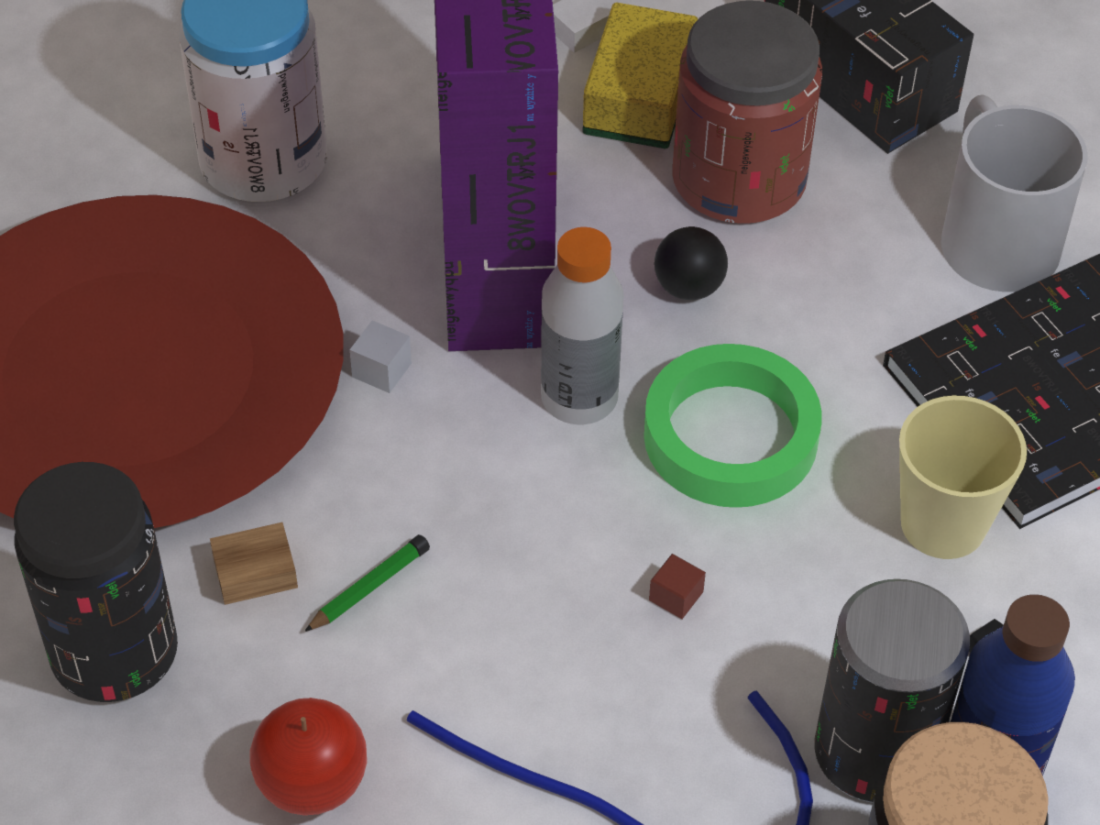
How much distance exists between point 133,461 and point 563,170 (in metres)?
0.348

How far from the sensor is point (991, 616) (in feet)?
4.279

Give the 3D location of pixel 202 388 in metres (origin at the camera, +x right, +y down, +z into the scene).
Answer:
(-0.208, -0.015, 1.393)

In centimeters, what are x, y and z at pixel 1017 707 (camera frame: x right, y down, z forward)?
(22.8, 14.4, 113.4)

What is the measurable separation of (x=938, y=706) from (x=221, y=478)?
1.437 ft

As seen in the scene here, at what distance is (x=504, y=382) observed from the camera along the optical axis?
140.3 cm

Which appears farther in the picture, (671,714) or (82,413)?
(82,413)

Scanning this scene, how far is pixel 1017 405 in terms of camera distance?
1377mm

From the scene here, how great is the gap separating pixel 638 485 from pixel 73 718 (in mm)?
347

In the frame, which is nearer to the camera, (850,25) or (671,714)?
(671,714)

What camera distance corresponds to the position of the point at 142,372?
4.593 feet

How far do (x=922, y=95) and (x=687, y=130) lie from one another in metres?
0.169

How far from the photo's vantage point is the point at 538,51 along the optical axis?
124.3cm

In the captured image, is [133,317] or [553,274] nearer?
[553,274]

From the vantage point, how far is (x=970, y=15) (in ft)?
5.266

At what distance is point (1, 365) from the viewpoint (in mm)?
1402

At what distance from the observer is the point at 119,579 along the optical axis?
46.33 inches
